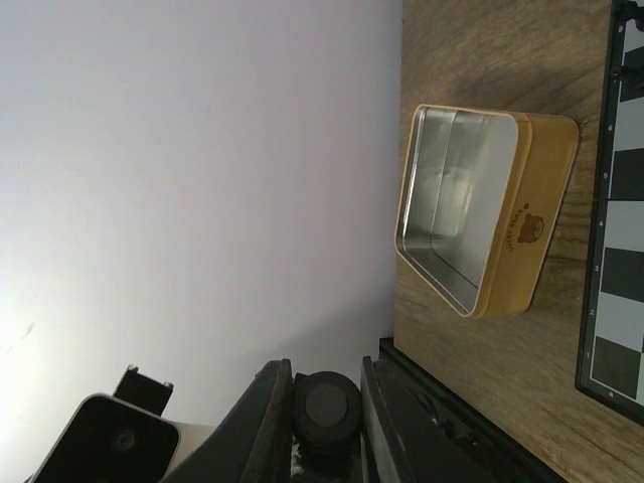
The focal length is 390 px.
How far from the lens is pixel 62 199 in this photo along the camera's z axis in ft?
1.875

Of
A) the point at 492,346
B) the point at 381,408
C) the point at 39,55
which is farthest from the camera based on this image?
the point at 39,55

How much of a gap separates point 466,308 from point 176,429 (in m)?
0.288

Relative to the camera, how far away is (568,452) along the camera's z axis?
318mm

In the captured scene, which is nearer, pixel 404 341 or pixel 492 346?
pixel 492 346

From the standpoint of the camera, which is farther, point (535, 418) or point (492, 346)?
point (492, 346)

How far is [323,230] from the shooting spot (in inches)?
26.50

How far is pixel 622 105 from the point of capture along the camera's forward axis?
10.09 inches

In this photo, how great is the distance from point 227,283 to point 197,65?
0.346 meters

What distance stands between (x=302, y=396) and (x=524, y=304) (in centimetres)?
32.6

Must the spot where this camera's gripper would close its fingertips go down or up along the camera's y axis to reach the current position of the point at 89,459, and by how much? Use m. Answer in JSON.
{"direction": "down", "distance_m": 0.048}

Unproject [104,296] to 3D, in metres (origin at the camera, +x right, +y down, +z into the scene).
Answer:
(-0.330, 0.084, 0.595)

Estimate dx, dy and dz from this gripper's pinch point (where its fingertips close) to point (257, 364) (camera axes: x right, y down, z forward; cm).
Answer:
(-10.8, 17.3, 56.5)

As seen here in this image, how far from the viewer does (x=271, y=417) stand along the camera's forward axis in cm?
6.5

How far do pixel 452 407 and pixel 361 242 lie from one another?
30.9 cm

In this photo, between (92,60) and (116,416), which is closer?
(116,416)

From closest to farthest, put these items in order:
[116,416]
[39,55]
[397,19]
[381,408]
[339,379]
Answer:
[381,408], [339,379], [116,416], [39,55], [397,19]

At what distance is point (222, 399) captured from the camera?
25.70 inches

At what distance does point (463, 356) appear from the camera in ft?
1.505

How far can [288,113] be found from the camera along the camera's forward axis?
64.7 cm

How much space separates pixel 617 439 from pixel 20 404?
0.728 m

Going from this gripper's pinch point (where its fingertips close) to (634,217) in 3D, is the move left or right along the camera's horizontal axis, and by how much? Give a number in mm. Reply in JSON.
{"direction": "right", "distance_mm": 200}

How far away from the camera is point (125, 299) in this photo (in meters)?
0.603

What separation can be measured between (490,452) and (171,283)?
19.23 inches

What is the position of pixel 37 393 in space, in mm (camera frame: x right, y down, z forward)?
(-423, 229, 582)

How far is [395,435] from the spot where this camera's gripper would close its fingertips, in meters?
0.037

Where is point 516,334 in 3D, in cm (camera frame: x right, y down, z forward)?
(18.9, 8.9, 37.4)
